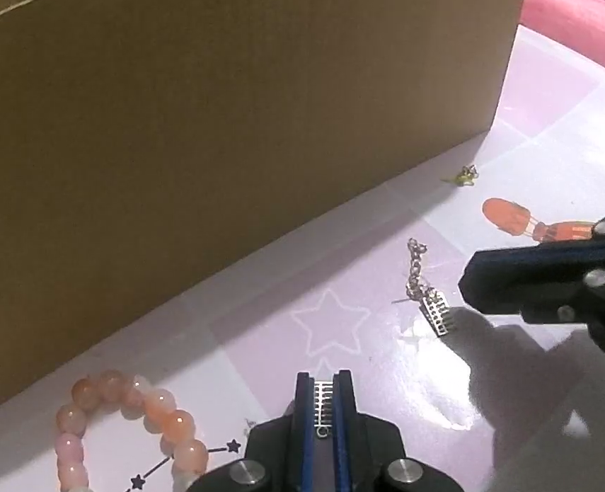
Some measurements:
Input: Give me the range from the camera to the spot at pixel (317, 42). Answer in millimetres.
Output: 115 millimetres
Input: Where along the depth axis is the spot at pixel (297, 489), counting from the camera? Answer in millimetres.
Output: 71 millimetres
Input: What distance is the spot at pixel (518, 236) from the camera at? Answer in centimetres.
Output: 16.6 centimetres
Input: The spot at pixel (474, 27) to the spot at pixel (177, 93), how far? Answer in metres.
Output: 0.122 metres
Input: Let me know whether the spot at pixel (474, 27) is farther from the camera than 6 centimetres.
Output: yes
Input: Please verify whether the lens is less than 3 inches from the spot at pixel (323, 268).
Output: no
